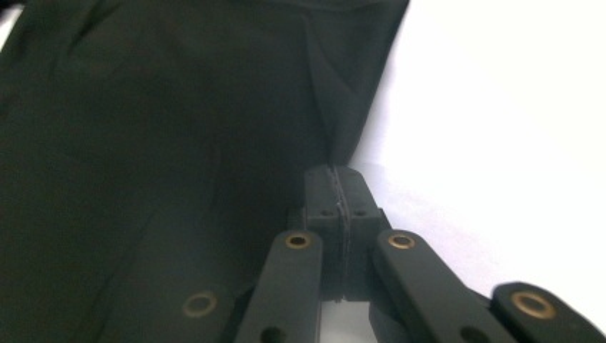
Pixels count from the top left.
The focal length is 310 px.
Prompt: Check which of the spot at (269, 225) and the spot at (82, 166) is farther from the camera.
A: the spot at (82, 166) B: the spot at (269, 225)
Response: A

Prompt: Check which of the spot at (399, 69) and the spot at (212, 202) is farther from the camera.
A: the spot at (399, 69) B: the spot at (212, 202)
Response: A

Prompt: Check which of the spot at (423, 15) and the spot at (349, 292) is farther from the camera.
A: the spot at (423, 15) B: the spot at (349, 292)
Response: A

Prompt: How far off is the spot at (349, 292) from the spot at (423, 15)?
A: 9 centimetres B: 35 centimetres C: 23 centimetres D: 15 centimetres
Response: D

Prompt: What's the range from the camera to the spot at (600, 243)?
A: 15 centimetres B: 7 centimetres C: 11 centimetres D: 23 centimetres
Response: C

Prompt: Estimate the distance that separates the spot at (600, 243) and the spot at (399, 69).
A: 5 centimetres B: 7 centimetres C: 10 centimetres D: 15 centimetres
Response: C

